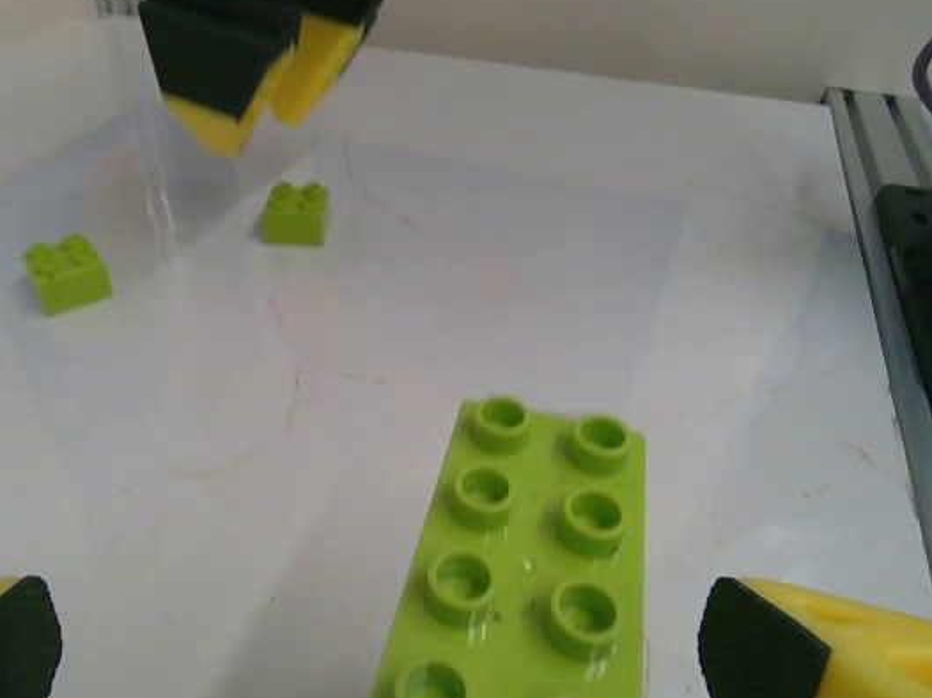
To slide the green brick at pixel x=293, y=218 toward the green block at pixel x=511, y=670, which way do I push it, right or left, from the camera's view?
right
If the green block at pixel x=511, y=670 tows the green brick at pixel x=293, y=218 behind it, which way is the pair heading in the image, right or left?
right
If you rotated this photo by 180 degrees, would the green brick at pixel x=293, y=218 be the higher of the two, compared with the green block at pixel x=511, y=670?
no
